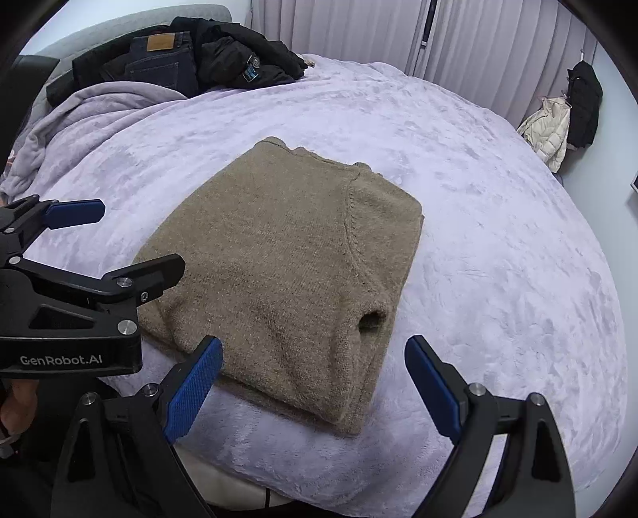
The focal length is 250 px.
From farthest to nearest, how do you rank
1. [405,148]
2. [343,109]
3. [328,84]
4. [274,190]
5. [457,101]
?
[457,101]
[328,84]
[343,109]
[405,148]
[274,190]

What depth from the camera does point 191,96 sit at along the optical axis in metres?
0.545

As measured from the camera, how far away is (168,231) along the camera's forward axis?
0.173 m

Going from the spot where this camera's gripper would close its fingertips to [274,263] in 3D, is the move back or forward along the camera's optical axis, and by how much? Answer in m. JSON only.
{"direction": "forward", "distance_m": 0.036}

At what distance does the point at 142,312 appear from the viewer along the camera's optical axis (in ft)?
0.464

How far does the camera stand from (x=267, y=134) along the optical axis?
38.0cm

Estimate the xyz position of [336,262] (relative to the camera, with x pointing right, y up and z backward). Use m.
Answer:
(0.017, 0.007, -0.169)

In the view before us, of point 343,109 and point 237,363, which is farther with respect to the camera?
point 343,109

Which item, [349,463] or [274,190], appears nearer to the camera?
[349,463]

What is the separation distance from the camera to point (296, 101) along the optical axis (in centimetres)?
49.0

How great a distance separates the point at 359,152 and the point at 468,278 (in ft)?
0.871

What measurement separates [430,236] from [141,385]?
12.50 inches

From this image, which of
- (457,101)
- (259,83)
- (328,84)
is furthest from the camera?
(457,101)

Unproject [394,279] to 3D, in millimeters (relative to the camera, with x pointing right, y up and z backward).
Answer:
(56, -5, -162)

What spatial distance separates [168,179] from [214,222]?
17.7 cm

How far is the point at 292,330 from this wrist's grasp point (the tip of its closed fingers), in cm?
1.4

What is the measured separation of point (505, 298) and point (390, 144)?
339 millimetres

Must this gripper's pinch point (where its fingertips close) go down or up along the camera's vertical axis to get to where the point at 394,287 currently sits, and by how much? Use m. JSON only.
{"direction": "up", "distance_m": 0.026}

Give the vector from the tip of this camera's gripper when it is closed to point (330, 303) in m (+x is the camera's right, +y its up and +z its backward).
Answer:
(0.010, 0.018, -0.018)

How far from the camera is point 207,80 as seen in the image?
52.4 cm

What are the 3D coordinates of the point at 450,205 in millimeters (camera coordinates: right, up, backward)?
(196, 96, -301)

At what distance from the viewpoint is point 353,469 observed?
0.125 m

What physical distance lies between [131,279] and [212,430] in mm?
118

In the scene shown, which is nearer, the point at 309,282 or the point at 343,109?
the point at 309,282

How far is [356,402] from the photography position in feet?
0.453

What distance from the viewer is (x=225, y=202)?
0.202 m

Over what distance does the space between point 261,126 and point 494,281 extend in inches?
17.78
